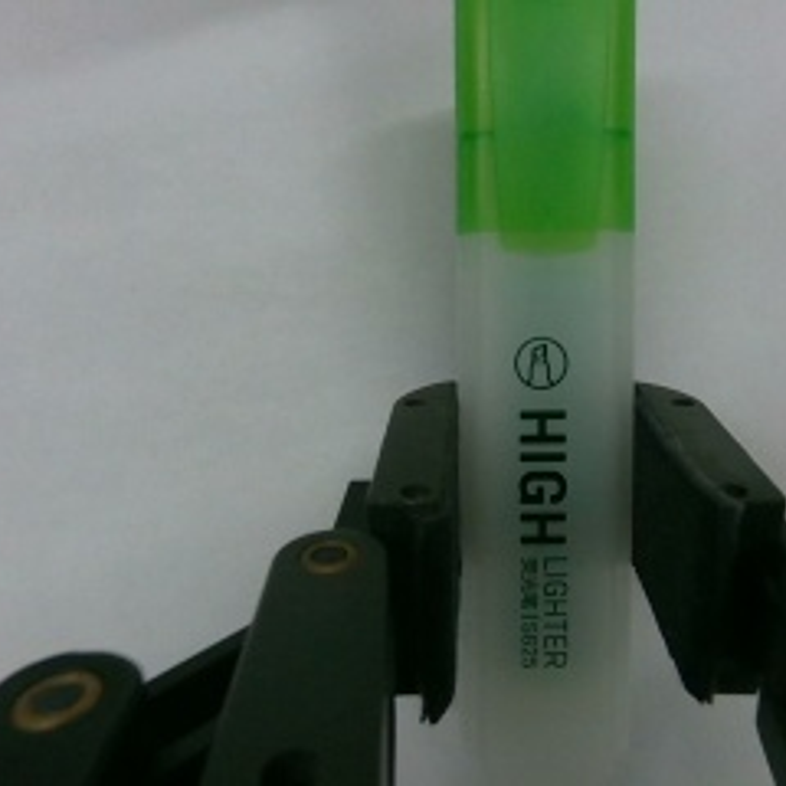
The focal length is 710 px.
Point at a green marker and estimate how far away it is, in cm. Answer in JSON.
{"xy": [545, 50], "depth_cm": 8.2}
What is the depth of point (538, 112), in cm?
8.3
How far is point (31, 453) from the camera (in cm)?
12.8
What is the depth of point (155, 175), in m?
0.131
